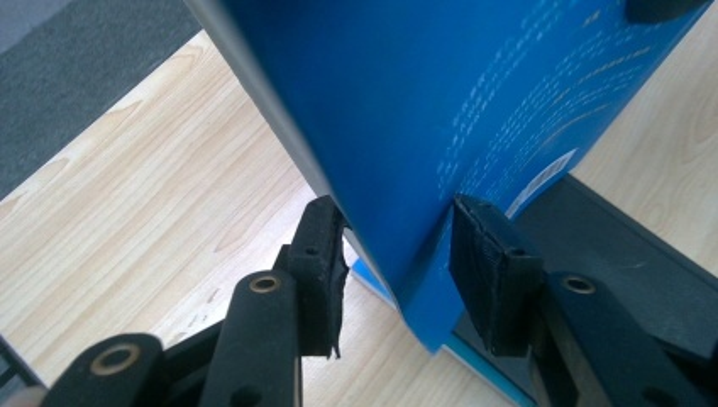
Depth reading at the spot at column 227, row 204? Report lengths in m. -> about 0.334 metres
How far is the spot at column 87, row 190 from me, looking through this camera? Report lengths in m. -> about 0.336 metres
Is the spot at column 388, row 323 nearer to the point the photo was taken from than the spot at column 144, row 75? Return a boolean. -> true
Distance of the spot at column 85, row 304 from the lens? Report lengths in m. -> about 0.308 metres
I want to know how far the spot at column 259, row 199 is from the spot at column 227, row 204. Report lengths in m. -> about 0.029 metres
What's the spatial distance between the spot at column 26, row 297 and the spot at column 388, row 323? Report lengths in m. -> about 0.307 metres
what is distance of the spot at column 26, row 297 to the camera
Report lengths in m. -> about 0.309 metres
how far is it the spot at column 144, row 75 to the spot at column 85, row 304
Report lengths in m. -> about 0.951 metres
